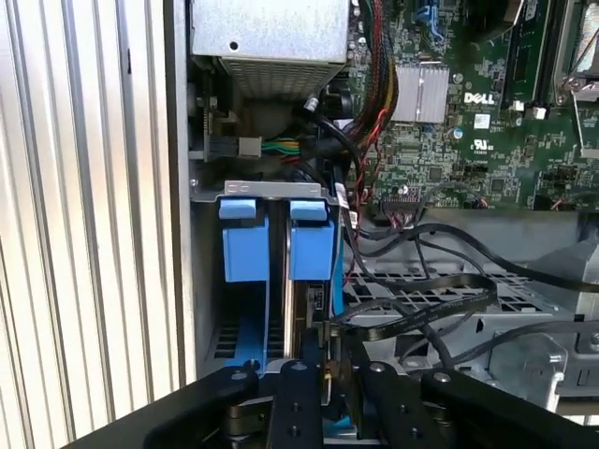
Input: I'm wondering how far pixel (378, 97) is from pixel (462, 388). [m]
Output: 0.186 meters
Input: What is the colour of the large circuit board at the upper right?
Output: Green
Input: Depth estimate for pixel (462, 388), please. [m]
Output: 0.096 meters
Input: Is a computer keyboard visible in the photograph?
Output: No
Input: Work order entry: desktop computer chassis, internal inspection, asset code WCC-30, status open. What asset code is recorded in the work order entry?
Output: WCC-30
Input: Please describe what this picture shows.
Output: The picture shows the interior of an open computer chassis with a circuit board, cables and two plastic carriers, with a black gripper reaching in from the bottom edge.
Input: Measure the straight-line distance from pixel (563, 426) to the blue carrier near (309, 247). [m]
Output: 0.116 meters
